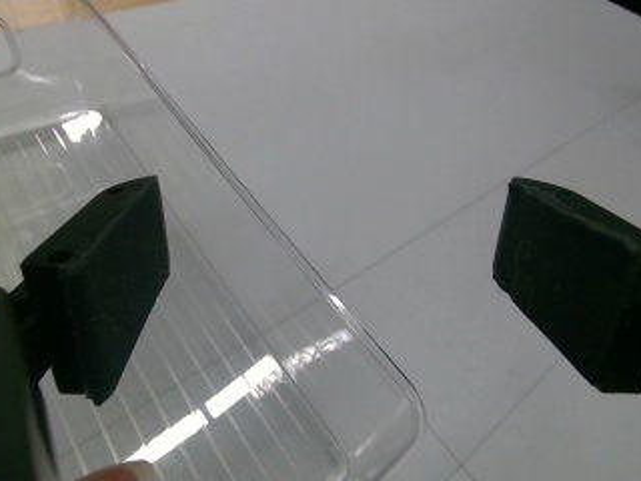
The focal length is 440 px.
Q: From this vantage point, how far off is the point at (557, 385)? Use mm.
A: 197 millimeters
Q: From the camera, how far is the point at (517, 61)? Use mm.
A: 399 millimeters
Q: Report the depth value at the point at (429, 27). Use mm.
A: 408 millimeters
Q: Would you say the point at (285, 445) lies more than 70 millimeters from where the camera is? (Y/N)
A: Y
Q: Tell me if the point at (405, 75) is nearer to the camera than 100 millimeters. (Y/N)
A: N
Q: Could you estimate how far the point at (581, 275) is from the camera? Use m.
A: 0.081 meters
